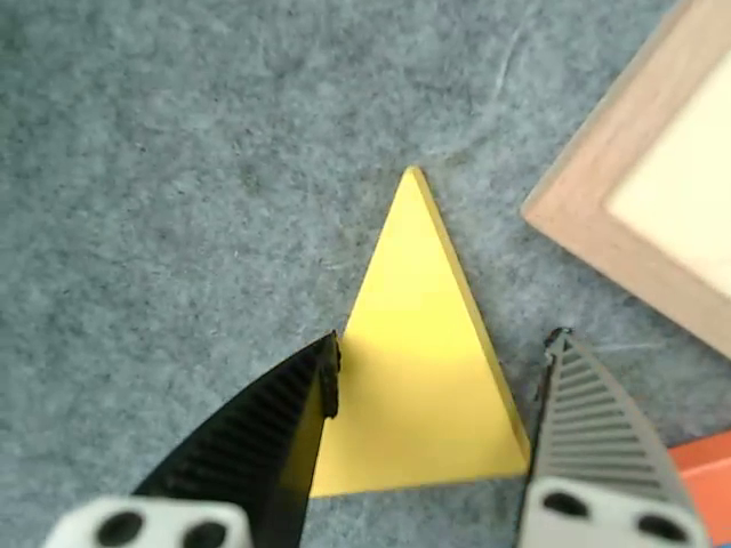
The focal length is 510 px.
how much deeper in the frame is the spot at pixel <701, 434> than the spot at pixel <505, 184>
I need it in centimeters. Leave out the unit.
2.0

What distance is the spot at pixel <289, 139> from the camera at? I need it in centimeters. Leave out the unit.
9.3

The spot at pixel <218, 46> — depth? I need it in centimeters. Leave out the unit.
8.8

Distance between the spot at pixel <94, 244> and the spot at pixel <332, 250> please
I need it in centimeters. Leave out the unit.
4.7

Compute the depth of the spot at pixel <657, 223> in camera coordinates. I need it in centimeters. Leave out the unit.
9.1

From the camera, how far is the spot at pixel <332, 250>? I need it in centimeters. Leave out the unit.
10.1

What's the camera's distance to the spot at pixel <94, 244>? I need it in centimeters. Leave out the unit.
10.3

